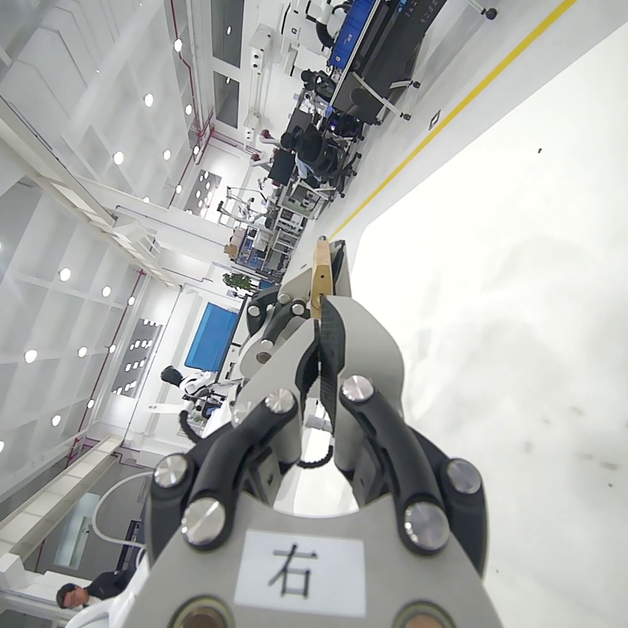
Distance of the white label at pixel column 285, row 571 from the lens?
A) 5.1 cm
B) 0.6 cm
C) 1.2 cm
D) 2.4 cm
A)
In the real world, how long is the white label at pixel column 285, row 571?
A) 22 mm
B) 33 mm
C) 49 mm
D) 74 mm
A)
